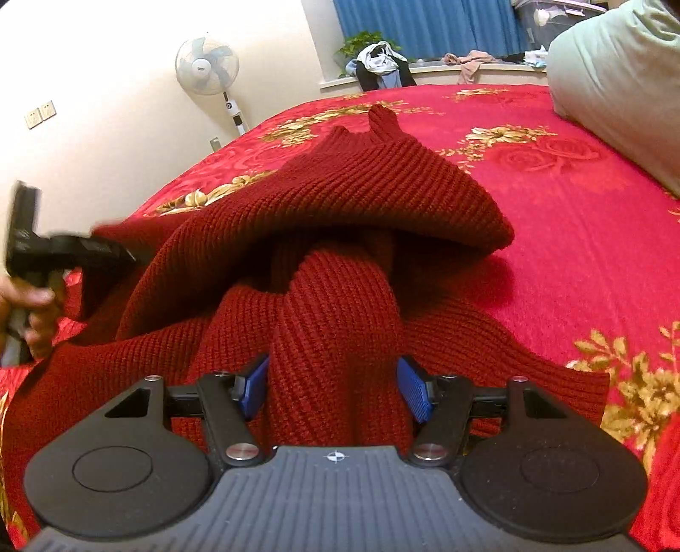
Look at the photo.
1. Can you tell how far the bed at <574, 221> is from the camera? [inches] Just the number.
11.3
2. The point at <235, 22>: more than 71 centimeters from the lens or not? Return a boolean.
true
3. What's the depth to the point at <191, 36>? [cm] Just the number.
143.7
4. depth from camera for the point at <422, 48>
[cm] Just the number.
183.7
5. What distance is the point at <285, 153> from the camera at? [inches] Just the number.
27.9
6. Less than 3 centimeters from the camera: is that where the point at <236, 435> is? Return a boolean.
false
